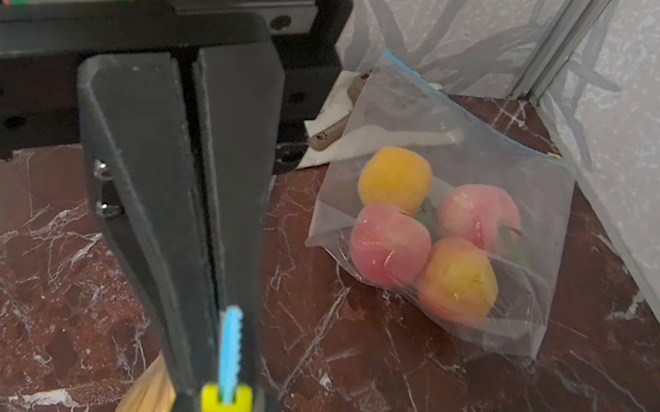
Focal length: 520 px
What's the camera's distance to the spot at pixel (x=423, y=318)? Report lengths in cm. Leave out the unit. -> 56.0
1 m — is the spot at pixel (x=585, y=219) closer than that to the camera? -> Yes.
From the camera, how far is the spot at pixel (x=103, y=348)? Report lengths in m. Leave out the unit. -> 0.441
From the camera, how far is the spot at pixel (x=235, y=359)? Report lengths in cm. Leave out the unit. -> 9.8
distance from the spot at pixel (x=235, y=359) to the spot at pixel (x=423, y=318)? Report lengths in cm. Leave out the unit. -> 47.9
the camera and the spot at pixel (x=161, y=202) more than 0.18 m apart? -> No.
